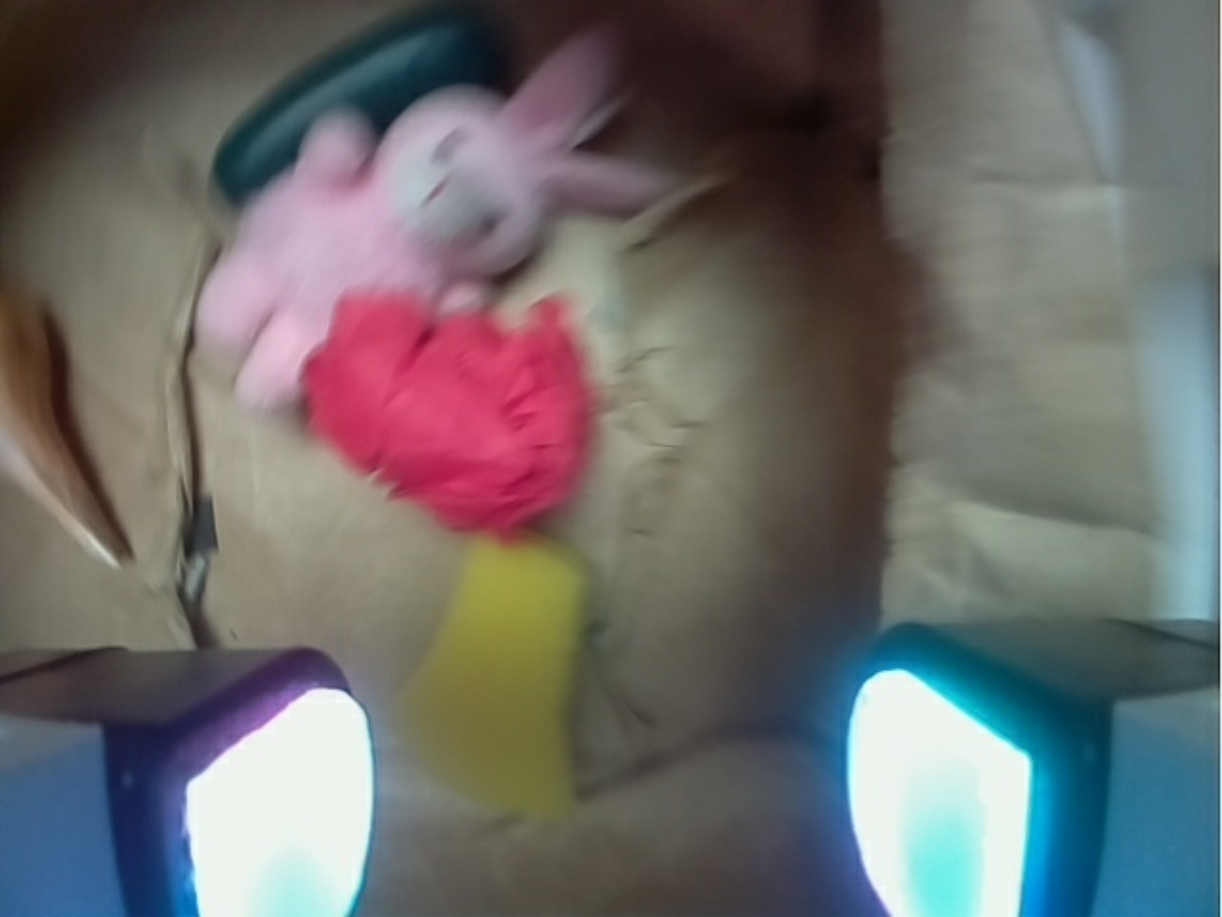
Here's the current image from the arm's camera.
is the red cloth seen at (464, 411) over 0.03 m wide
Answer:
Yep.
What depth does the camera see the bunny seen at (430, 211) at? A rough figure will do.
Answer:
The depth is 12 cm.
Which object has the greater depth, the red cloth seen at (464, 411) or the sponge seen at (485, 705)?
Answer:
The sponge, I'd say.
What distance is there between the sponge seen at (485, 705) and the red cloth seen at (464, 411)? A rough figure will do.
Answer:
Roughly 6 cm.
